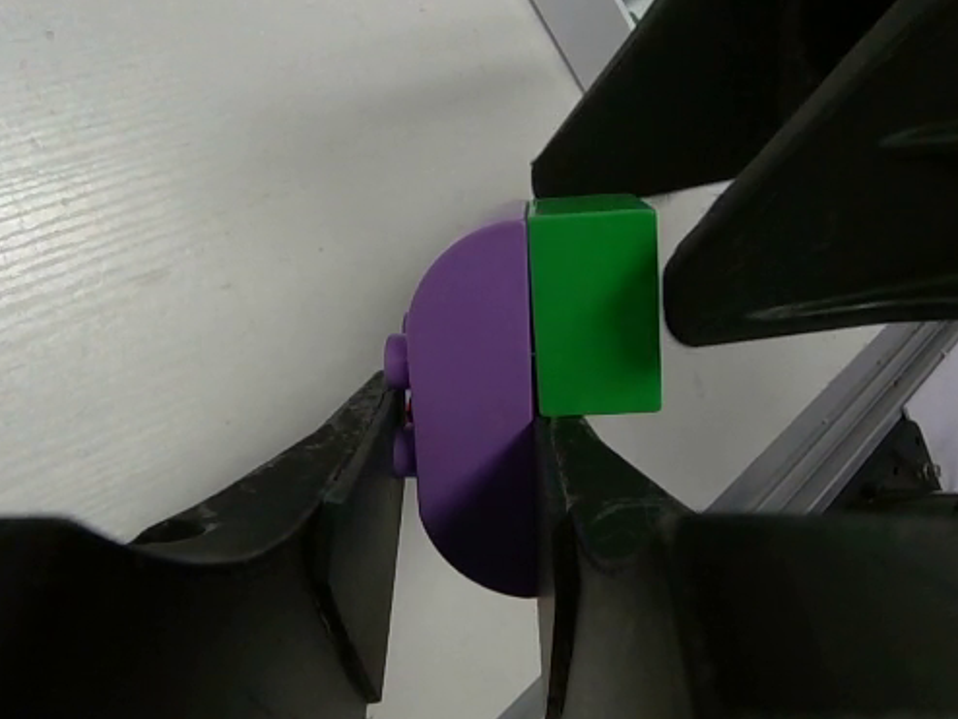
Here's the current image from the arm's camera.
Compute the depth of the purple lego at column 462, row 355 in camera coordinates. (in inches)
around 4.6 in
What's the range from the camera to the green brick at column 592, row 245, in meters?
around 0.114 m
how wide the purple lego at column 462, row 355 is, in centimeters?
around 1.9 cm
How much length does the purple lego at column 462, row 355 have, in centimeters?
around 5.4 cm
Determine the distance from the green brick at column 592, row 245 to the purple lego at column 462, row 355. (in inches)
around 1.0 in
